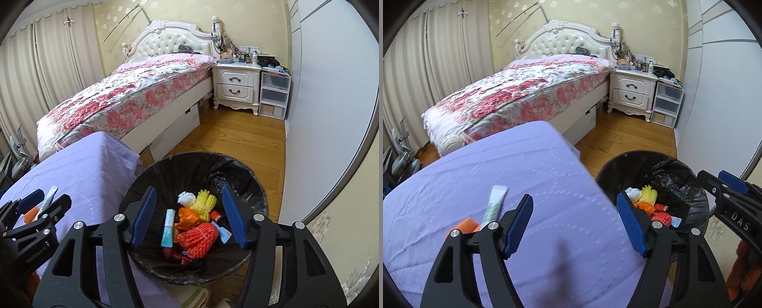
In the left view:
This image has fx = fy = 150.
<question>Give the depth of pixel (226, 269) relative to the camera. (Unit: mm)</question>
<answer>150 mm</answer>
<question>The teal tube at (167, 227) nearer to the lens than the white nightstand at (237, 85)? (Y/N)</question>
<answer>Y</answer>
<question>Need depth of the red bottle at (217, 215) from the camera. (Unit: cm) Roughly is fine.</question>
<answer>29 cm</answer>
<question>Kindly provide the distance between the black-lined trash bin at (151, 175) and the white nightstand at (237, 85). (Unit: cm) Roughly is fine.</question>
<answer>143 cm</answer>
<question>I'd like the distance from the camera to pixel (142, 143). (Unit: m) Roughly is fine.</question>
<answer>0.89 m</answer>
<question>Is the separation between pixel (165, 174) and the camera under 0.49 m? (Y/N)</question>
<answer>Y</answer>
